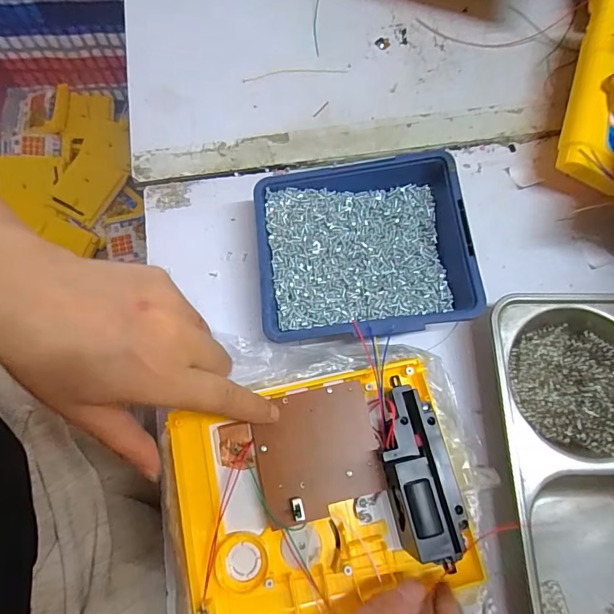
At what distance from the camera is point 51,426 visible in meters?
0.356

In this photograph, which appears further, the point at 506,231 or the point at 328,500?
the point at 506,231

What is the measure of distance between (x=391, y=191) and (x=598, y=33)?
0.211 meters

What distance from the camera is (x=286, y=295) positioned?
0.987 feet

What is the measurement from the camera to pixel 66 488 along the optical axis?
33.6 cm

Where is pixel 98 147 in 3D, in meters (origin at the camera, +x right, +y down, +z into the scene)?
(-0.519, -0.396, 1.078)

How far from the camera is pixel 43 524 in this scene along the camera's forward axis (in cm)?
31.3

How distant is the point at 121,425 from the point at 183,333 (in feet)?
0.201

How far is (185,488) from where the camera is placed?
264 millimetres

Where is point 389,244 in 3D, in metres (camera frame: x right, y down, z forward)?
(0.059, -0.045, 0.313)

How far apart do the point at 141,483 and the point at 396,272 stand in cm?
27.9

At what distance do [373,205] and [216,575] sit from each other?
0.852 ft

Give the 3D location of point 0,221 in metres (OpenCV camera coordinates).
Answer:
(-0.160, -0.045, 0.226)

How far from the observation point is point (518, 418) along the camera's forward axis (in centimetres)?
28.9

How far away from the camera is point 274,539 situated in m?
0.260

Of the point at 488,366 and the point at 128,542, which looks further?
the point at 128,542

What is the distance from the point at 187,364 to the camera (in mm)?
219

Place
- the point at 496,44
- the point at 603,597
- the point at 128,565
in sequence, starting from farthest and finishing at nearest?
1. the point at 496,44
2. the point at 128,565
3. the point at 603,597

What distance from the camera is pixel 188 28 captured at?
1.361 feet

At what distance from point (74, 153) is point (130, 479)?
97.9 centimetres

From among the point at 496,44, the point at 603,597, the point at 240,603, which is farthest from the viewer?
the point at 496,44

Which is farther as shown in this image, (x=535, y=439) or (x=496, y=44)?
(x=496, y=44)

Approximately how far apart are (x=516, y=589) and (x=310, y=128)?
1.225 feet
